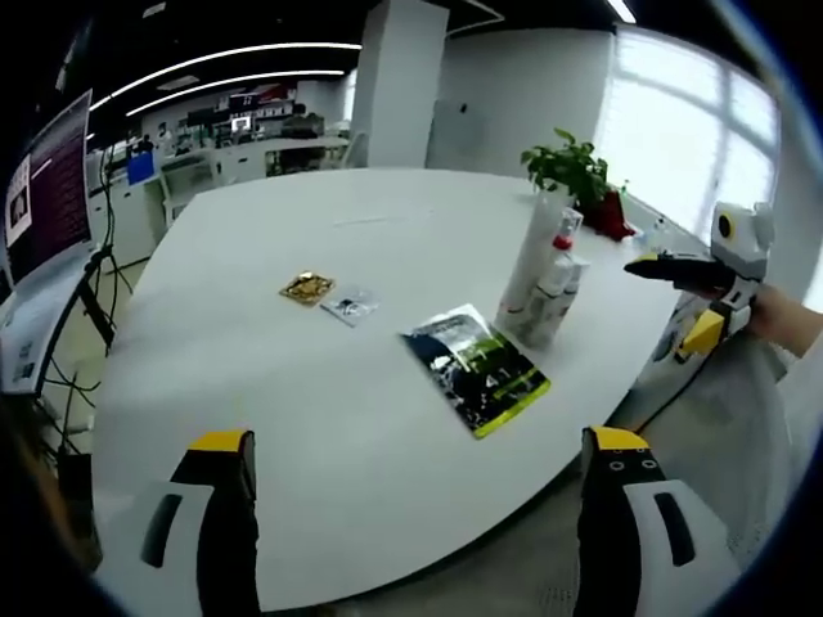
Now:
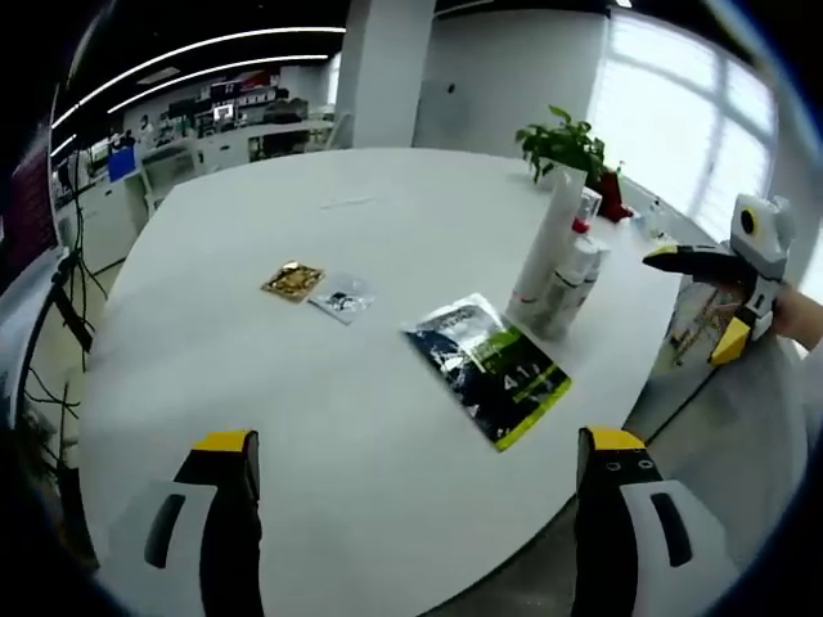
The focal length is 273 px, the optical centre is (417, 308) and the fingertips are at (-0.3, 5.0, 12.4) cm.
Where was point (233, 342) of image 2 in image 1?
[251, 338]
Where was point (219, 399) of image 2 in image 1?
[234, 385]
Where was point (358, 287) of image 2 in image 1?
[364, 295]
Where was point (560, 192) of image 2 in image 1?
[538, 212]
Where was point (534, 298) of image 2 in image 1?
[519, 309]
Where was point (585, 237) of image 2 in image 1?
[566, 253]
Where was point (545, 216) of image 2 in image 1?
[526, 234]
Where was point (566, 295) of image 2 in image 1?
[546, 305]
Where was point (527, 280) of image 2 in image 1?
[513, 293]
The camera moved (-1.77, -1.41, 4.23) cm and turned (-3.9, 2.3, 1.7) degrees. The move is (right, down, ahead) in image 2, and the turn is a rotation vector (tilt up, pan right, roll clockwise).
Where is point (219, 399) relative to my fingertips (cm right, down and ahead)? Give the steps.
In image 1: (234, 385)
Lens distortion: too large to triangulate
Depth ≈ 18.7 cm
Right of the camera ≈ -17.8 cm
Down from the camera ≈ 8.2 cm
Offset = (right, down, depth) - fingertips = (-17.8, 8.2, 18.7) - (-0.3, 5.0, 12.4) = (-17.5, 3.2, 6.3) cm
Would closing now pinch that exact spot? no
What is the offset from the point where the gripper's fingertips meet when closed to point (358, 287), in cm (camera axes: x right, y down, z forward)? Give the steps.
In image 1: (364, 295)
Lens distortion: small
Corrected for the turn = (364, 295) rotated by (3.9, -2.3, -1.7) degrees = (352, 278)
Shift in y = 278 - 287 = -9 px, too small to triangulate
Depth ≈ 32.4 cm
Right of the camera = (x - centre x) · depth / focal length = (358 - 417) · 32.4 / 273 = -7.0 cm
Down from the camera = (y - centre y) · depth / focal length = (287 - 308) · 32.4 / 273 = -2.5 cm
Offset = (right, down, depth) - fingertips = (-7.0, -2.5, 32.4) - (-0.3, 5.0, 12.4) = (-6.7, -7.5, 20.0) cm
Would closing now pinch that exact spot? no
